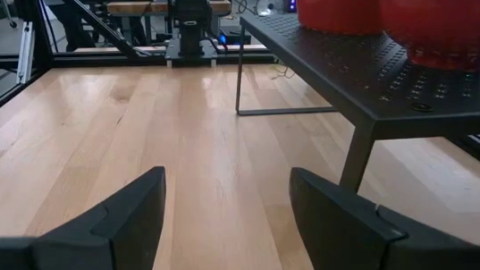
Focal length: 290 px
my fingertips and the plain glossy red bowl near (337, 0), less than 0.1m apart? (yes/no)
no
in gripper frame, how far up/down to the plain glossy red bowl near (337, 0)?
up by 0.085m
